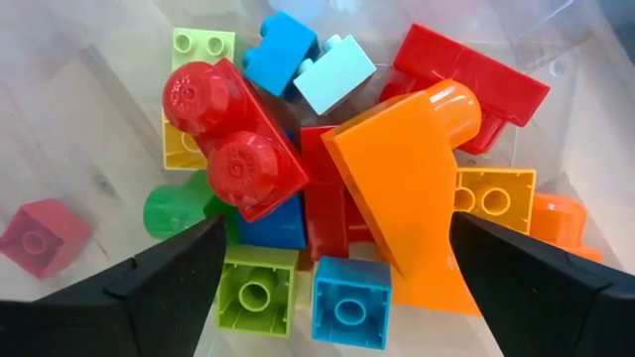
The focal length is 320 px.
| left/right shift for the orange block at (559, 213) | Right by 103 millimetres. |
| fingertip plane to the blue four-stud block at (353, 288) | 17 millimetres. |
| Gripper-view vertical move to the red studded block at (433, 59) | Up. |
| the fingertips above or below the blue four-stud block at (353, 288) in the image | Above. |
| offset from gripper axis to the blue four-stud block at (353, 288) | Right by 6 millimetres; down by 37 millimetres. |
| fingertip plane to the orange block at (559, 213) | 38 millimetres. |
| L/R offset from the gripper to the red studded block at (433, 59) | Right by 39 millimetres. |
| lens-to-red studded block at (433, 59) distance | 136 millimetres. |
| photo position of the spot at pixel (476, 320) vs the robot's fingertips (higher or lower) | Lower. |
